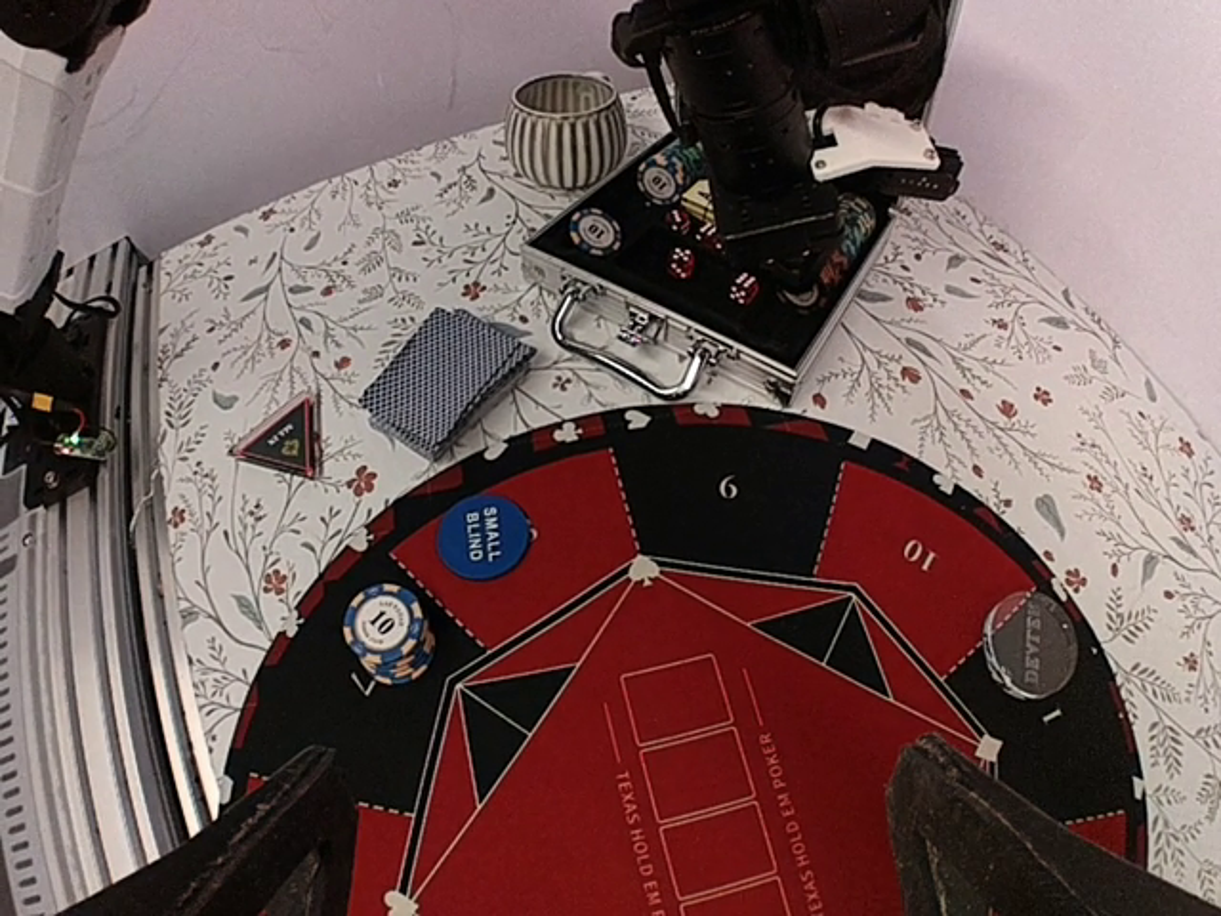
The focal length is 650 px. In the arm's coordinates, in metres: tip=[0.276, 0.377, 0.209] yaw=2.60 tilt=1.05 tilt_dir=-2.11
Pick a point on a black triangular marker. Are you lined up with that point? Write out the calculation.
Black triangular marker: pixel (287, 443)
Where the gripper would land if lowered straight down: (620, 828)
Offset right in the picture: about -0.200 m
Offset up in the picture: about 0.206 m
Picture right, in the arm's axes = (cos(yaw), sin(yaw)) = (cos(2.60), sin(2.60)) = (-0.857, 0.516)
Picture up, in the arm's axes = (-sin(yaw), cos(yaw)) = (-0.516, -0.857)
Move = offset right * picture right + offset up * picture up = -0.200 * (-0.857, 0.516) + 0.206 * (-0.516, -0.857) = (0.065, -0.280) m
Goal = tip + move = (0.276, 0.377) + (0.065, -0.280) = (0.341, 0.097) m
Distance to move = sqrt(0.065^2 + (-0.280)^2) = 0.287 m
Lined up (within 0.02 m)? 0.287 >= 0.02, so no
